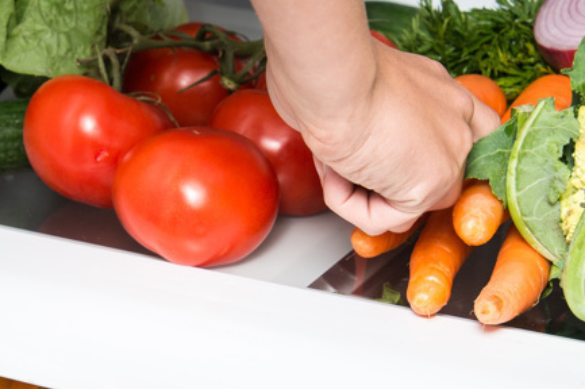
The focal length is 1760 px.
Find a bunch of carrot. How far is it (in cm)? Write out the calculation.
Pixel: (466, 234)
Endpoints: (430, 315), (538, 81)
Size in pixels = sqrt((538 - 430)**2 + (315 - 81)**2) = 258 px
True size ~ 12.1 cm
Distance from the camera = focal length * true size / size in pixels = 1760 * 12.1 / 258 = 82.5 cm
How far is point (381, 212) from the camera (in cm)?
81.5
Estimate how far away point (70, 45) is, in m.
1.023
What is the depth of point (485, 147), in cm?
83.5
